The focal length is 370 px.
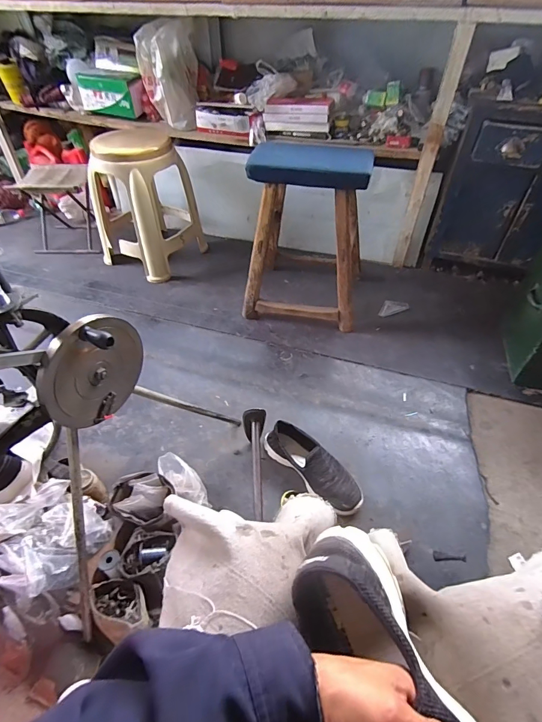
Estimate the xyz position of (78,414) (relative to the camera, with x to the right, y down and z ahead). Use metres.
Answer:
(-0.269, 0.074, 0.523)

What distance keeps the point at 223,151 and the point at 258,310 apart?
611 millimetres

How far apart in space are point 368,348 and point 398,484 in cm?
42.8

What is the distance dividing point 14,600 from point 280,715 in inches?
21.32

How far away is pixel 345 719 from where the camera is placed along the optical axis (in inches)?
9.66

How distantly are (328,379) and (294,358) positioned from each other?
0.122 m

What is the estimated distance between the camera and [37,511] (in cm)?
68.6

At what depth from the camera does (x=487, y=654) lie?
0.314 meters

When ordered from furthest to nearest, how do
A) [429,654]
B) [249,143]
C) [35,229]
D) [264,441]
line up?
[35,229] → [249,143] → [264,441] → [429,654]

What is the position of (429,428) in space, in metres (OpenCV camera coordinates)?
(0.414, 0.176, 0.976)

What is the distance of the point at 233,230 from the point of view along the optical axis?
1.518 metres

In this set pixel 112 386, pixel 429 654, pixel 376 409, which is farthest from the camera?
pixel 376 409

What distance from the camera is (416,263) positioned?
141.5cm

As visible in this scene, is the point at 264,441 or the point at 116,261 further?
the point at 116,261

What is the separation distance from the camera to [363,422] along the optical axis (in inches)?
38.46

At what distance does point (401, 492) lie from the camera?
0.861 metres

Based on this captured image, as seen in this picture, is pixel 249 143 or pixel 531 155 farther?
pixel 249 143

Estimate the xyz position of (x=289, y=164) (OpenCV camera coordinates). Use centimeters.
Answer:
(4.8, -51.4, 97.7)

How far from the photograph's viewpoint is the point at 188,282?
135.9 centimetres

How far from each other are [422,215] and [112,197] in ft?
3.958

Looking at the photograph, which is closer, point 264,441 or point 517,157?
point 264,441

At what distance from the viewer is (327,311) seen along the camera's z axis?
1.196 meters

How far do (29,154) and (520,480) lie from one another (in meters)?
1.940
